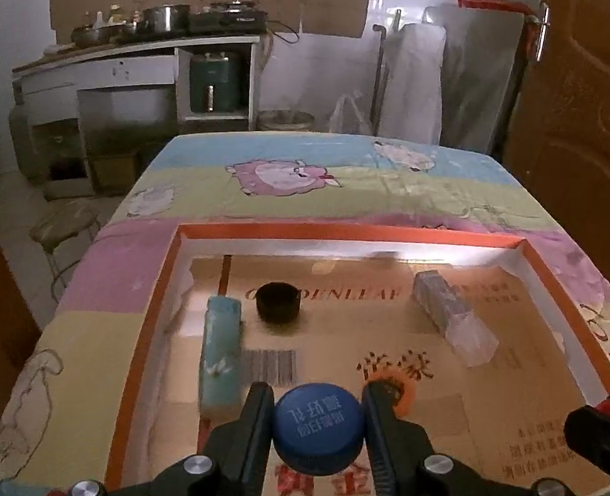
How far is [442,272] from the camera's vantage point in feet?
0.991

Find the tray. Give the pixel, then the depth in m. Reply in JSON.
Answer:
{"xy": [553, 287], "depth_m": 0.259}

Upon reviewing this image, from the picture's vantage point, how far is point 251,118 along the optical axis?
63.29 inches

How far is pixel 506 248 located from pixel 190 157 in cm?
40.3

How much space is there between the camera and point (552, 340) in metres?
0.242

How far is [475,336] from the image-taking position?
0.711 ft

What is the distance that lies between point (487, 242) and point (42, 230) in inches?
48.09

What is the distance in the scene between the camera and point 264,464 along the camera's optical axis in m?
0.088

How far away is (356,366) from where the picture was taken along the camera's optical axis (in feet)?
0.716

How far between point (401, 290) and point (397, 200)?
0.507 feet

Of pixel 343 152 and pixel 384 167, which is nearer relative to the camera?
pixel 384 167

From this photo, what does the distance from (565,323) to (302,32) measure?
197.1 centimetres

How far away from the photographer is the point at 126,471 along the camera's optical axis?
0.464 feet

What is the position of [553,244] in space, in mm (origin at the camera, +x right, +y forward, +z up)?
(287, 373, 13)

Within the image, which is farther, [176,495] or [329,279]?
[329,279]

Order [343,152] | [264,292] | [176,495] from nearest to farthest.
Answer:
[176,495]
[264,292]
[343,152]

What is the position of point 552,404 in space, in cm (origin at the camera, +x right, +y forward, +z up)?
(16.5, 19.6, -9.9)

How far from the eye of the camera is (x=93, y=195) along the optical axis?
1.706 m
